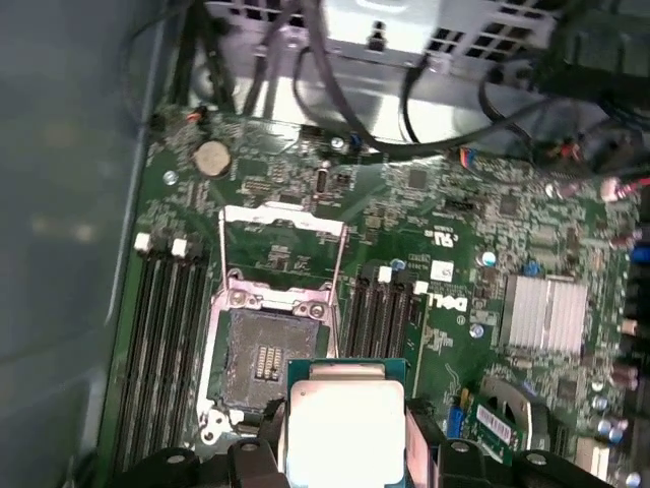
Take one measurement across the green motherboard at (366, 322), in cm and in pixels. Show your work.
Actual size ≈ 29.9 cm
Edges: (125, 290), (614, 356)
Size in pixels = √((614 - 125)² + (356 - 290)²) = 493 px
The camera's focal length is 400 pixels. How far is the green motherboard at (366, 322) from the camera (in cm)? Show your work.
Distance = focal length × actual size / size in pixels = 400 × 29.9 / 493 = 24.3 cm
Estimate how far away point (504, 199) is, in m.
0.25
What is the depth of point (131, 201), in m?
0.23
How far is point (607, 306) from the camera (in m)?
0.25
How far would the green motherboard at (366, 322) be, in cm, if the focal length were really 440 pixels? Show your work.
Distance = focal length × actual size / size in pixels = 440 × 29.9 / 493 = 26.7 cm
